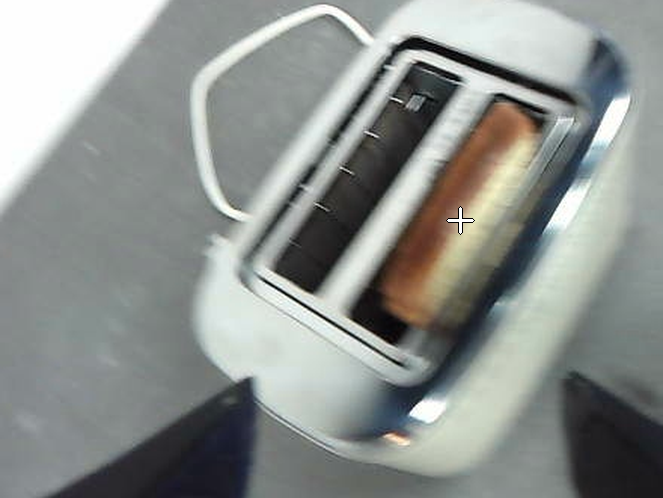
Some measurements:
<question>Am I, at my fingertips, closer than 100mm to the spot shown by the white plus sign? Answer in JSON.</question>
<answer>{"answer": false}</answer>
